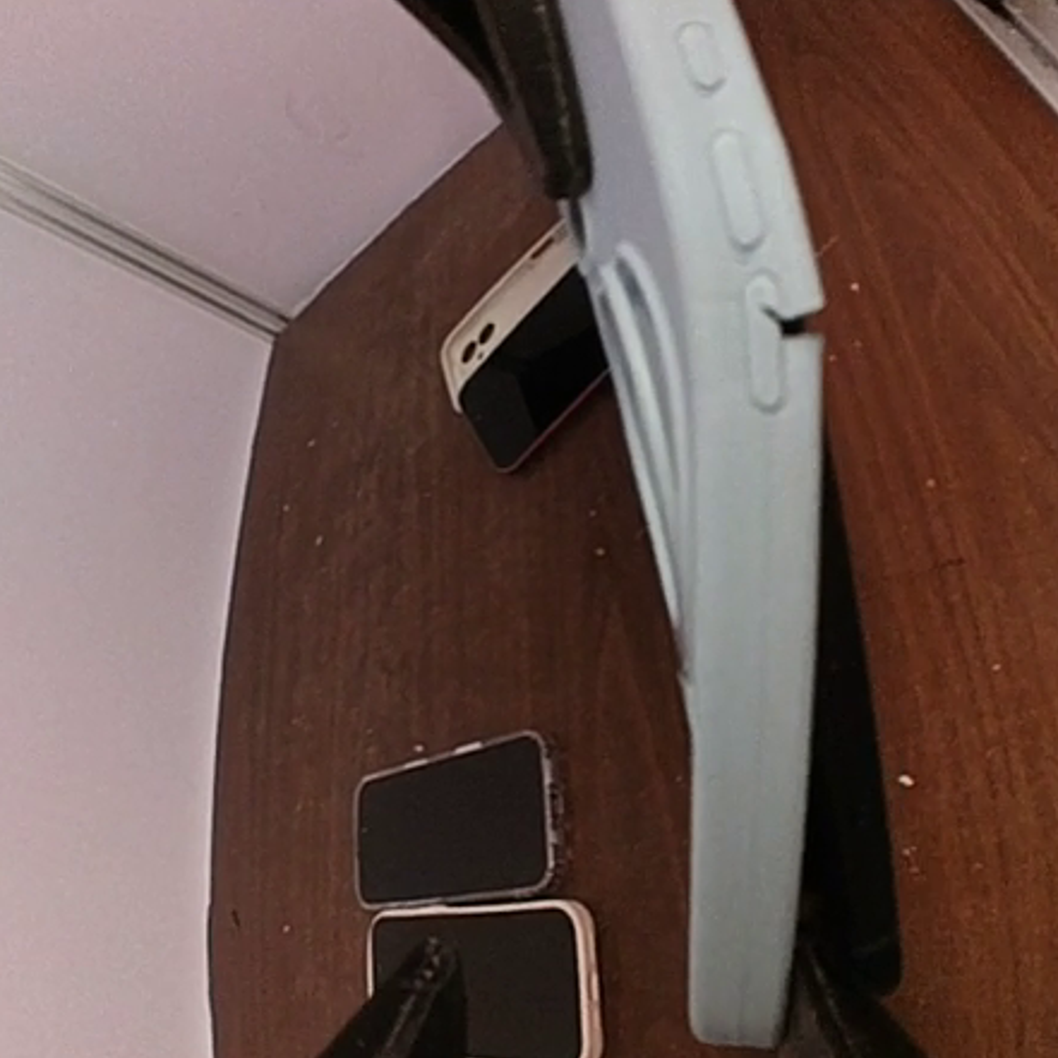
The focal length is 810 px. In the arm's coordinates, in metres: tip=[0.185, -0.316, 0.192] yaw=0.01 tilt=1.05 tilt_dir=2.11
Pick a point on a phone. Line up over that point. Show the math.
Phone: at (526, 953)
Going straight down, the gripper lands at: (1002, 921)
Gap right in the picture ~ -0.196 m
Gap up in the picture ~ -0.009 m
Picture right, in the arm's axes = (cos(yaw), sin(yaw)) = (cos(0.01), sin(0.01)) = (1.000, 0.010)
Picture up, in the arm's axes = (-sin(yaw), cos(yaw)) = (-0.010, 1.000)
Move = gap right * picture right + gap up * picture up = -0.196 * (1.000, 0.010) + (-0.009) * (-0.010, 1.000) = (-0.196, -0.011) m
New position = tip + move = (0.185, -0.316) + (-0.196, -0.011) = (-0.011, -0.327) m
Distance to move = sqrt((-0.196)**2 + (-0.011)**2) = 0.196 m
Lined up to begin with (within 0.02 m)? 0.196 >= 0.02, so no
